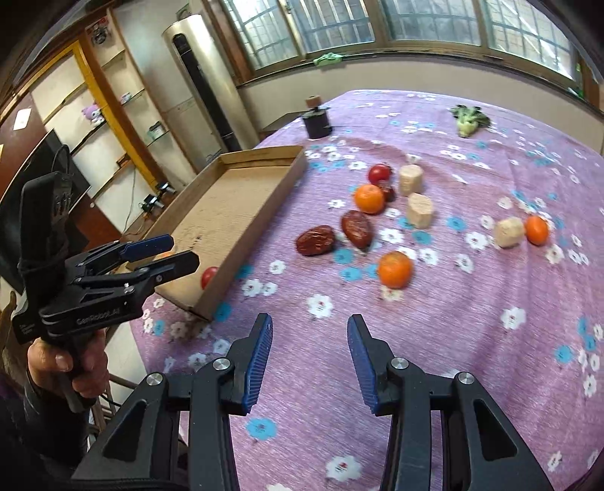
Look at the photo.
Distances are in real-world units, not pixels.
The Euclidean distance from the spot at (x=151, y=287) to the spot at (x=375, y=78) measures 153.2 centimetres.
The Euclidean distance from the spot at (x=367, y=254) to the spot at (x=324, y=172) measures 18.6 centimetres.
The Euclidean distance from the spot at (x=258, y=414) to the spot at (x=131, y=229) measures 216.0 centimetres.
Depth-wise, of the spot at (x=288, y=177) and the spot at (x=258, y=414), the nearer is the spot at (x=258, y=414).
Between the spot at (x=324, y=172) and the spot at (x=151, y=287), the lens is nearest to the spot at (x=151, y=287).
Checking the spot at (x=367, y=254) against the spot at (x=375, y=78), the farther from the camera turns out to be the spot at (x=375, y=78).
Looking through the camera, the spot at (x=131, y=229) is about 162.2 centimetres away.
